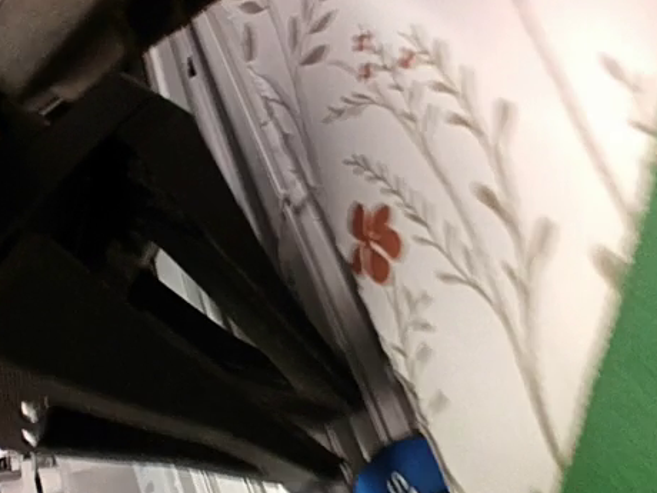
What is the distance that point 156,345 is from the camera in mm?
69

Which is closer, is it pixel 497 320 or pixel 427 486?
pixel 497 320

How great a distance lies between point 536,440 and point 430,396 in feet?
0.066

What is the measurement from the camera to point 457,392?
0.072 metres

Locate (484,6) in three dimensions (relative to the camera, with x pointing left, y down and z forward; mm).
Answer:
(-25, -38, 68)

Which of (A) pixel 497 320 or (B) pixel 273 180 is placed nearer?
(A) pixel 497 320

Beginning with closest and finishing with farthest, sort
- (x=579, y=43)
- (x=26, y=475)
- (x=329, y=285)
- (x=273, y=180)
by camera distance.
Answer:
1. (x=579, y=43)
2. (x=329, y=285)
3. (x=273, y=180)
4. (x=26, y=475)

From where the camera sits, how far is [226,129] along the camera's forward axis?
0.567 ft

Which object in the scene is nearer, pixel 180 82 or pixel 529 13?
pixel 529 13

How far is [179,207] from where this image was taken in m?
0.083

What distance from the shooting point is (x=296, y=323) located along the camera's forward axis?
9.6 centimetres

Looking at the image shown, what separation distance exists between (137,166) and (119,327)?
30 mm

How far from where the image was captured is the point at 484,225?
0.069 metres

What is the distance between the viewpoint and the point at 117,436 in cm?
8.5

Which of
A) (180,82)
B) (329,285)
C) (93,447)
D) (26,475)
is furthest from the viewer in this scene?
(26,475)

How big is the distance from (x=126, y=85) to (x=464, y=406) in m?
0.084

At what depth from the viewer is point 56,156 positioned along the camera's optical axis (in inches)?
2.71

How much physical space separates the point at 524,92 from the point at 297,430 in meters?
0.071

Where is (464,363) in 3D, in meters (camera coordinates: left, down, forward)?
(-0.021, 0.018, 0.071)

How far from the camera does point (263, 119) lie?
15.4cm

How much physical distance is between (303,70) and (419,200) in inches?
1.80

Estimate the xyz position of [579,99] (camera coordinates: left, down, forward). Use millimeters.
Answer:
(-33, -20, 57)

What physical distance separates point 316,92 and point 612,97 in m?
0.063
